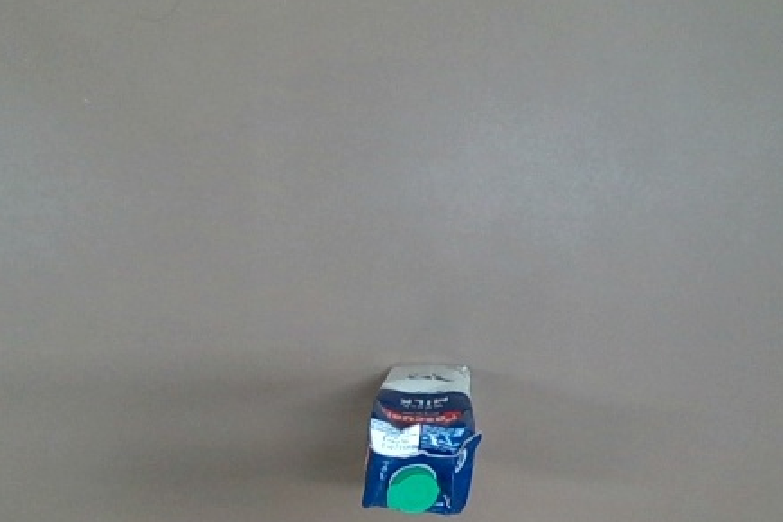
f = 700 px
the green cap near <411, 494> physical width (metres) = 0.03
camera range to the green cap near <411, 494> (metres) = 0.45
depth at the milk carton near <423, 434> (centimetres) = 45
